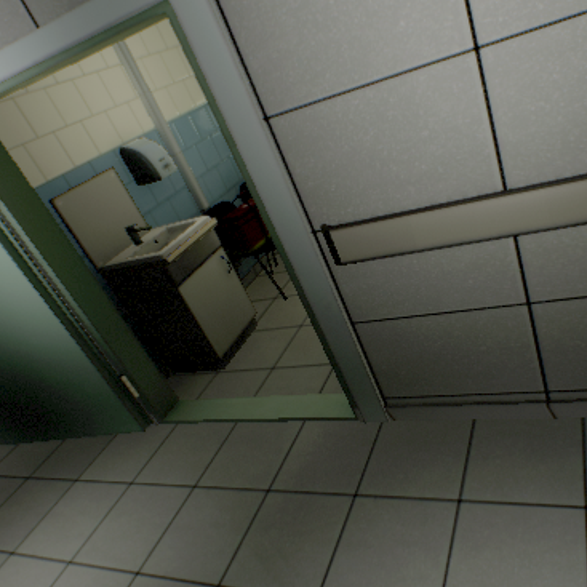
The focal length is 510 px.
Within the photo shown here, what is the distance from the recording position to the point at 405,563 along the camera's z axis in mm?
1942

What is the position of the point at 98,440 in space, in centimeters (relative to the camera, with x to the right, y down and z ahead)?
(-133, 104, 376)

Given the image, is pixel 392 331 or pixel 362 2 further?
pixel 392 331

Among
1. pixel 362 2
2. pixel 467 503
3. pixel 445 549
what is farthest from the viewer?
pixel 467 503

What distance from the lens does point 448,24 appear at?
1.59m

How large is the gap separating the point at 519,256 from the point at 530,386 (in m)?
0.68

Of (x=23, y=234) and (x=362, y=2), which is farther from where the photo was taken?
(x=23, y=234)

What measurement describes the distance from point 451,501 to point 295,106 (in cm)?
173

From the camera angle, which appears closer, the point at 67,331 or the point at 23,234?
the point at 23,234

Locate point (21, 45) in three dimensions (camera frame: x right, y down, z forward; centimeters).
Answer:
(-107, -99, 229)

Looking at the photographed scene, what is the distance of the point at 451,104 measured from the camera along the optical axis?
1.71m

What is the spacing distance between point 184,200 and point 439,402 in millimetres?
2987

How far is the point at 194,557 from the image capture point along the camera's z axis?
2456 mm

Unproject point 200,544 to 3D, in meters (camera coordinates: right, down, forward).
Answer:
(-0.43, 1.22, 2.51)

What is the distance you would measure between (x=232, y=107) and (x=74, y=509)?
2.53 metres

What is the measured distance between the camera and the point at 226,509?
2.64 metres

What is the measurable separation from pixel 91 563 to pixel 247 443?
0.96 meters

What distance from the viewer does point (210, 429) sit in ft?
10.9

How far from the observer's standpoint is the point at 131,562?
2.61 meters

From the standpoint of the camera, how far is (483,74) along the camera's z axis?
1617mm

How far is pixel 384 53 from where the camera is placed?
1.72 metres

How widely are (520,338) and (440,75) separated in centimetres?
111

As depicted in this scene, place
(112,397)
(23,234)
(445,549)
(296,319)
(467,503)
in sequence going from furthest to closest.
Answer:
(296,319) > (112,397) > (23,234) > (467,503) > (445,549)
